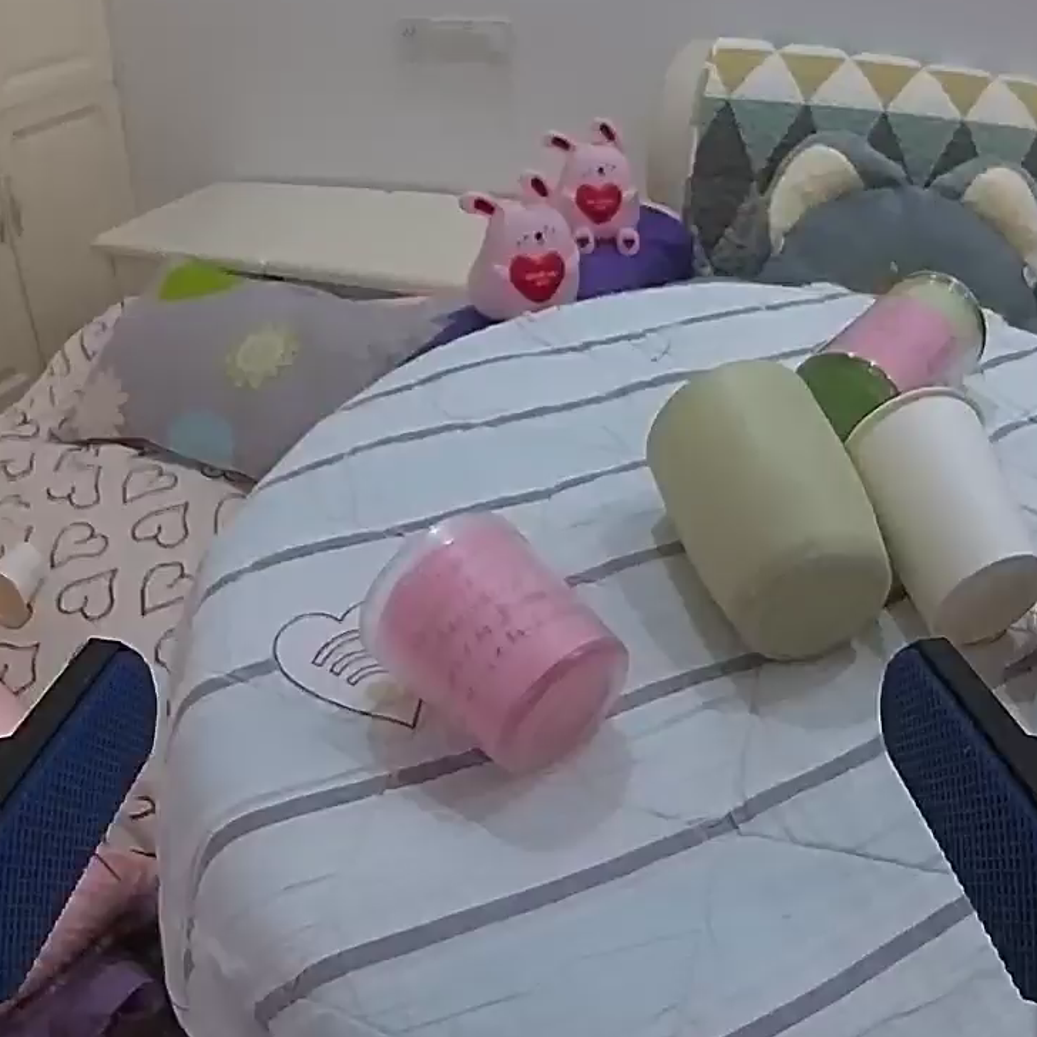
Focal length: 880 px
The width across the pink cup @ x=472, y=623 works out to 58mm.
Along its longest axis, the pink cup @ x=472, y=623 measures 87mm.
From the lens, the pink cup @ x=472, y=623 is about 265mm away.
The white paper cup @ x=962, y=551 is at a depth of 290mm.
